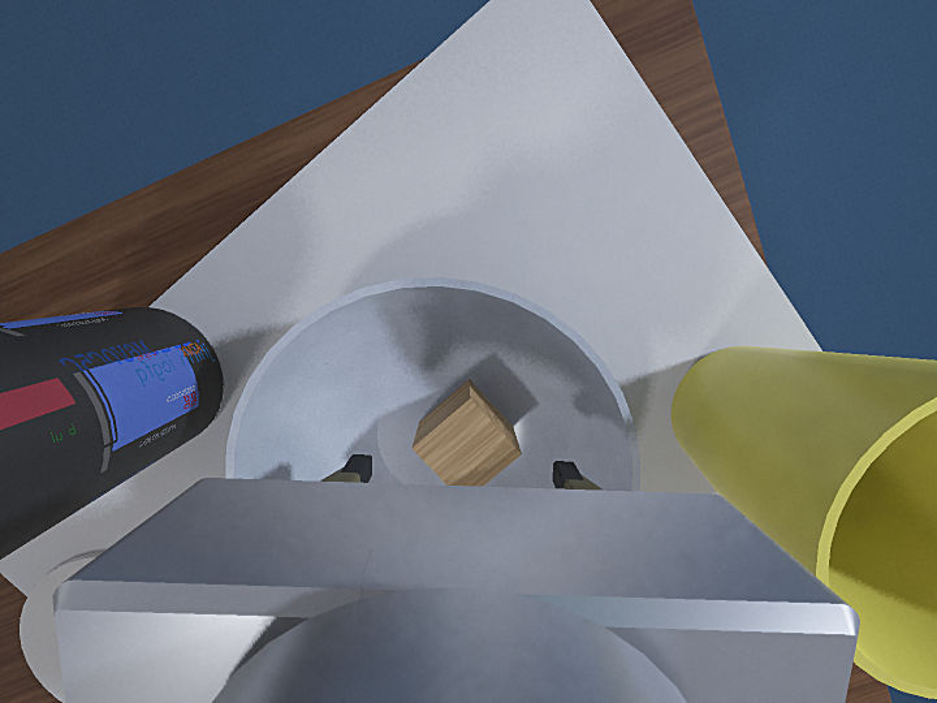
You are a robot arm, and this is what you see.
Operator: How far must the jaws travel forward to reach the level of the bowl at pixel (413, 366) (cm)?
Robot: I'd say 5.0 centimetres.
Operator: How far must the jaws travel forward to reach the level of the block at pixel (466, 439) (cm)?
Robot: I'd say 2.0 centimetres.
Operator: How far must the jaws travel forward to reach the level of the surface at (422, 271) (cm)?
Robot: I'd say 5.4 centimetres.
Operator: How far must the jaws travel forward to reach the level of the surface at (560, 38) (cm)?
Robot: I'd say 5.2 centimetres.
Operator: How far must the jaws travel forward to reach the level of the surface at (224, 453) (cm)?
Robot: I'd say 5.5 centimetres.
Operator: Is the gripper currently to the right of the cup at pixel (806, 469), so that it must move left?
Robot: no
